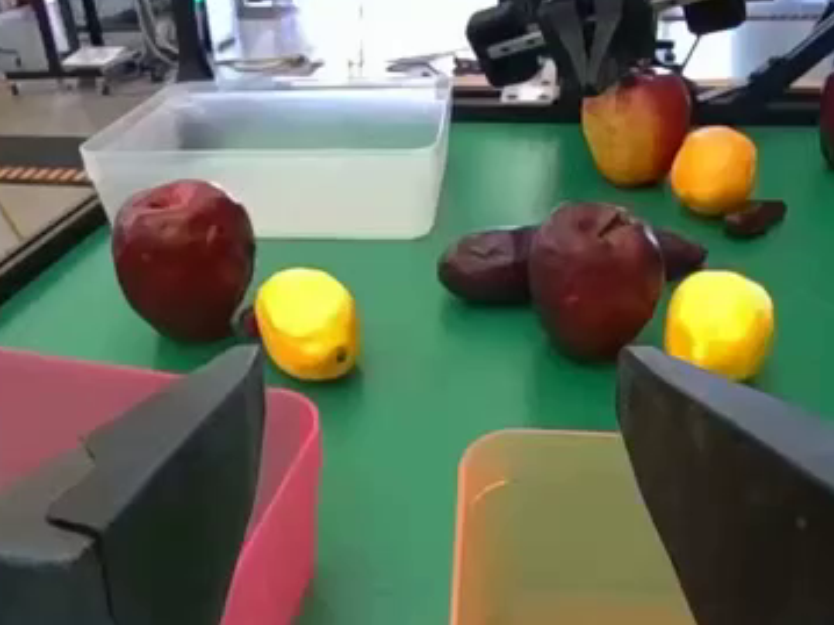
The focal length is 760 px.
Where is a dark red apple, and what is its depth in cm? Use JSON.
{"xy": [180, 233], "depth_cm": 38.0}
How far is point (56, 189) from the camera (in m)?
2.97
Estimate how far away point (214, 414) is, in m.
0.08
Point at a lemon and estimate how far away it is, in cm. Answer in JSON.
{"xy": [716, 326], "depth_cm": 34.2}
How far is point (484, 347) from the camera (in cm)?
39.4
